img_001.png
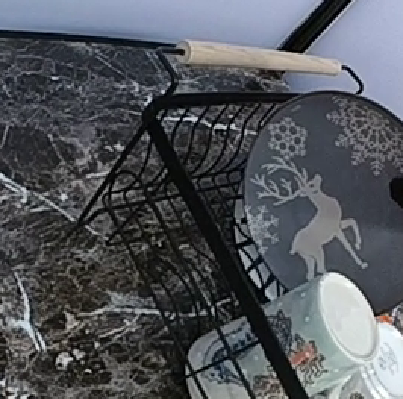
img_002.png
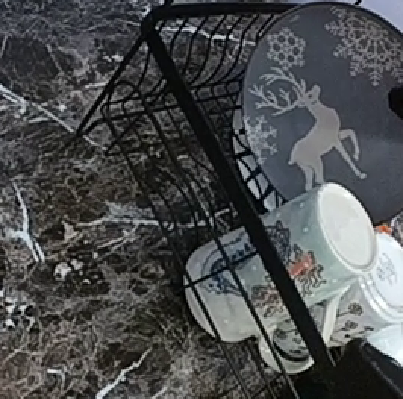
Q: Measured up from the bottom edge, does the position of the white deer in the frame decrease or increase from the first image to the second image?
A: increase
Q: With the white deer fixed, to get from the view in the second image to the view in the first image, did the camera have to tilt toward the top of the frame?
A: yes
